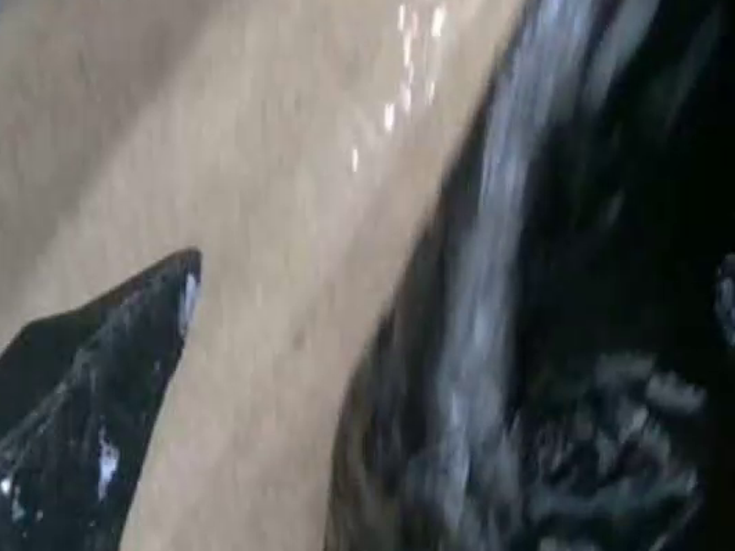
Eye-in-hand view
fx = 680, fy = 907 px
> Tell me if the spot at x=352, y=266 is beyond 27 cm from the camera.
yes
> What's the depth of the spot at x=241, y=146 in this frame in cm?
About 37.8 cm.
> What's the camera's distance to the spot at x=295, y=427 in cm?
That's 34.6 cm.
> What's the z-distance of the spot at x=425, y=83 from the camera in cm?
About 40.8 cm.
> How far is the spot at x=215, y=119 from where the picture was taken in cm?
Its depth is about 38.3 cm.
